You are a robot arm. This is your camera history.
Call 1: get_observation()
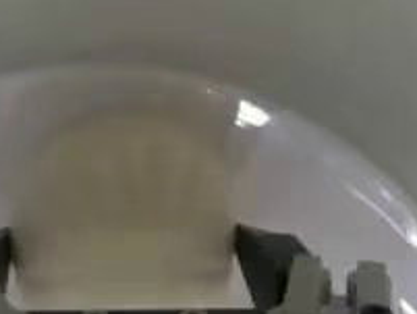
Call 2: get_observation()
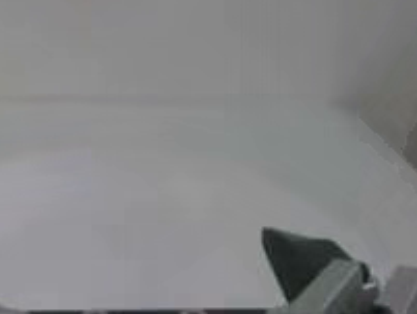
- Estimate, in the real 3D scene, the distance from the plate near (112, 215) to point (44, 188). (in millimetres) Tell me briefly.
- Looks like 58 mm.
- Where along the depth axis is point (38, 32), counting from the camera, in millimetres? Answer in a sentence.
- Its depth is about 657 mm.
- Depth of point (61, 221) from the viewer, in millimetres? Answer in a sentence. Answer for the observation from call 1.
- I'd estimate 235 mm.
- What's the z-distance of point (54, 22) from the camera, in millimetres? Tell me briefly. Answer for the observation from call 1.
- Approximately 244 mm.
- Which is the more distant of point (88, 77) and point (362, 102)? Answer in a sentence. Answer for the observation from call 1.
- It's point (362, 102).
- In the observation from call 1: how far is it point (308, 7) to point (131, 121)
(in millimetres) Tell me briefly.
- 85 mm
